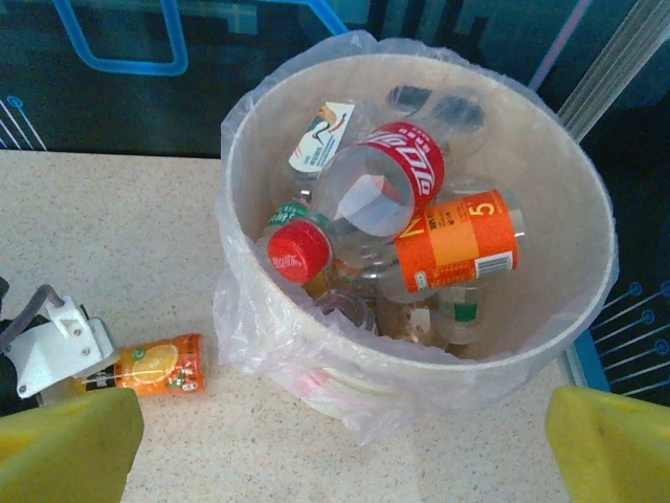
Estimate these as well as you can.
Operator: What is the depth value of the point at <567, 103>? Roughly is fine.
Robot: 58 cm
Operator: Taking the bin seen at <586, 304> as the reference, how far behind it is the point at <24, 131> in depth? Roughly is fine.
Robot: 35 cm
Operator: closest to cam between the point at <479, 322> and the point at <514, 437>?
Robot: The point at <479, 322>
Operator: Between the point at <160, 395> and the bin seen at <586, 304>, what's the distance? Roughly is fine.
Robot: 43 cm
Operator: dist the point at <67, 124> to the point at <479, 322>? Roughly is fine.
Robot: 61 cm
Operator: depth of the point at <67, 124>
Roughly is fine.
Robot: 58 cm
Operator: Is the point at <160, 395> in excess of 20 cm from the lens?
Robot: Yes
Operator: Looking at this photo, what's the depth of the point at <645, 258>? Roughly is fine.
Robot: 49 cm
